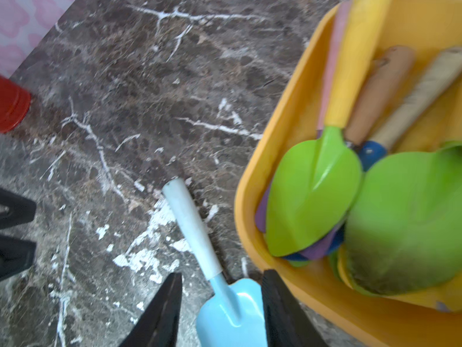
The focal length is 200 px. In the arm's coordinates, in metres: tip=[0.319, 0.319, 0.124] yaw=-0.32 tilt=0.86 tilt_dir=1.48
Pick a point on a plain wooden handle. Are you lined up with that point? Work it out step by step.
Plain wooden handle: at (408, 114)
Where the gripper would land if lowered vertically: (246, 269)
Offset right in the picture ≈ 0.143 m
Offset up in the picture ≈ 0.114 m
Picture right, in the arm's axes = (cos(yaw), sin(yaw)) = (cos(-0.32), sin(-0.32)) = (0.949, -0.315)
Picture up, in the arm's axes = (-sin(yaw), cos(yaw)) = (0.315, 0.949)
Move = offset right × picture right + offset up × picture up = 0.143 × (0.949, -0.315) + 0.114 × (0.315, 0.949) = (0.172, 0.063) m
Target = tip + move = (0.319, 0.319) + (0.172, 0.063) = (0.491, 0.382) m
Distance to move = √(0.172² + 0.063²) = 0.183 m
Lined up (within 0.02 m)? 0.183 ≥ 0.02, so no
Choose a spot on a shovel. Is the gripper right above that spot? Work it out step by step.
Shovel: at (230, 320)
Where the gripper would land if lowered vertically: (246, 269)
Offset right in the picture ≈ -0.014 m
Offset up in the picture ≈ -0.040 m
Picture right, in the arm's axes = (cos(yaw), sin(yaw)) = (cos(-0.32), sin(-0.32)) = (0.949, -0.315)
Picture up, in the arm's axes = (-sin(yaw), cos(yaw)) = (0.315, 0.949)
Move = offset right × picture right + offset up × picture up = -0.014 × (0.949, -0.315) + (-0.040) × (0.315, 0.949) = (-0.026, -0.034) m
Target = tip + move = (0.319, 0.319) + (-0.026, -0.034) = (0.293, 0.285) m
Distance to move = √((-0.026)² + (-0.034)²) = 0.043 m
Lined up (within 0.02 m)? 0.043 ≥ 0.02, so no
